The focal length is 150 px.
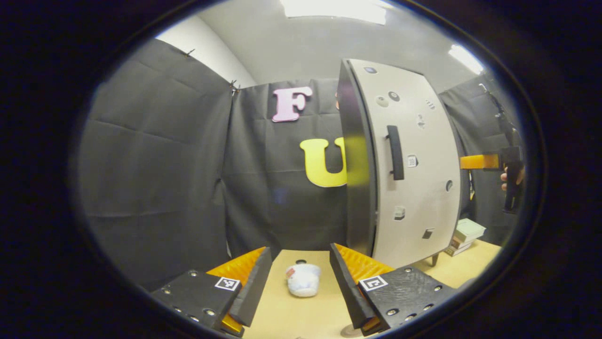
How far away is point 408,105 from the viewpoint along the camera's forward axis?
13.57 inches

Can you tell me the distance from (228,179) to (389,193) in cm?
97.8

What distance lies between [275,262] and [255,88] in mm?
1522

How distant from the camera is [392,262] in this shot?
1.006 feet

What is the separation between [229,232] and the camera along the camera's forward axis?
3.101ft

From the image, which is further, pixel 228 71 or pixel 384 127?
pixel 228 71

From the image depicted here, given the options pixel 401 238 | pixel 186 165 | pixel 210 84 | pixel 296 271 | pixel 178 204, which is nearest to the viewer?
pixel 401 238

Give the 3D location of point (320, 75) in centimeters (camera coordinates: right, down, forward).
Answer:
(41.2, -210.4, 231.1)

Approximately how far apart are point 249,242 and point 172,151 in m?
0.85

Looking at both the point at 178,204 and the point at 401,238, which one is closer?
the point at 401,238

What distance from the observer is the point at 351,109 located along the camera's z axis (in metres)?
0.50

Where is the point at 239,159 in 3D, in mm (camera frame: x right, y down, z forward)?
(-423, -100, 1000)

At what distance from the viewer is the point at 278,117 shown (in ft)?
3.42

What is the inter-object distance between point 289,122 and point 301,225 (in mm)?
811

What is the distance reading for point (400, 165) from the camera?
0.30 metres

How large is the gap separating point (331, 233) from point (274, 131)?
87.5 cm

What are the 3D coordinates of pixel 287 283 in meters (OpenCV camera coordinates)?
(-0.053, 0.558, 0.492)

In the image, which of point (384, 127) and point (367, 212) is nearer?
point (384, 127)

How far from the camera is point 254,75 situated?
7.648ft

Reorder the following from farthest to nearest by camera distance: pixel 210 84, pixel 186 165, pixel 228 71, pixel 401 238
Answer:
pixel 228 71 → pixel 210 84 → pixel 186 165 → pixel 401 238

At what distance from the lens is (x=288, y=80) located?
1.12 metres

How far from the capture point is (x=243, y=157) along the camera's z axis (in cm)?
100.2

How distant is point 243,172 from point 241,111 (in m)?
0.57
